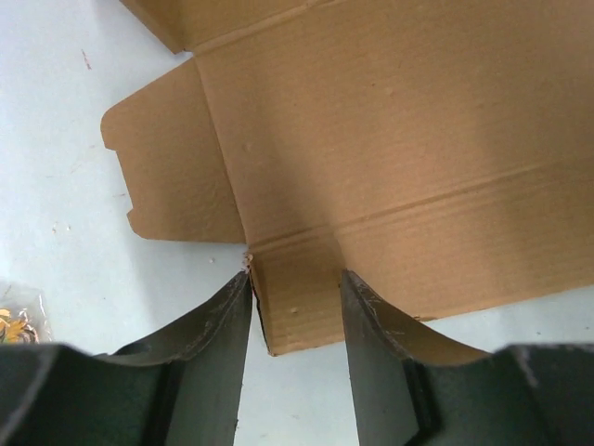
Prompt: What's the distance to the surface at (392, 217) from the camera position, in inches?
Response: 5.8

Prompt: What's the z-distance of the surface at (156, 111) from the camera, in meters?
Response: 0.160

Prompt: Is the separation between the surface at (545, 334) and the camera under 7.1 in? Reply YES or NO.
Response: YES

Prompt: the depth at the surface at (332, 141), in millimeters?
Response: 147

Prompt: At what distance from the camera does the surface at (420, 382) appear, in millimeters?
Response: 55

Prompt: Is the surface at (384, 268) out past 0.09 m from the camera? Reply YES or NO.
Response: YES

